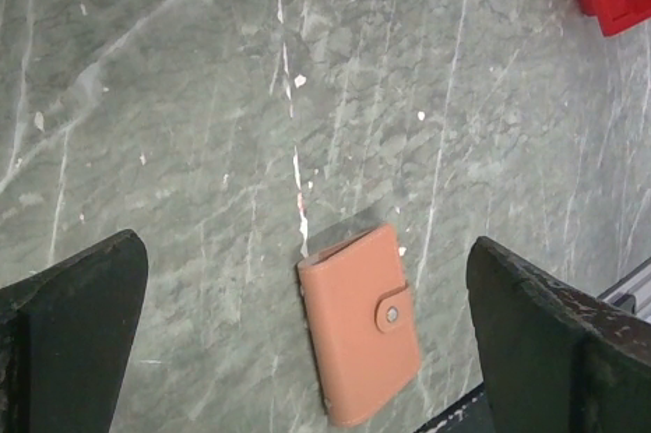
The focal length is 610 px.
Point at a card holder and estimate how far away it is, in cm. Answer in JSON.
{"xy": [361, 338], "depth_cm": 36.2}
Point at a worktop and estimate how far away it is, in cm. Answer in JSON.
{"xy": [17, 42], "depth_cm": 24.3}
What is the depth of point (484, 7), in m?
0.472
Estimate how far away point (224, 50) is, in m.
0.311
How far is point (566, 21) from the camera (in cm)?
56.9
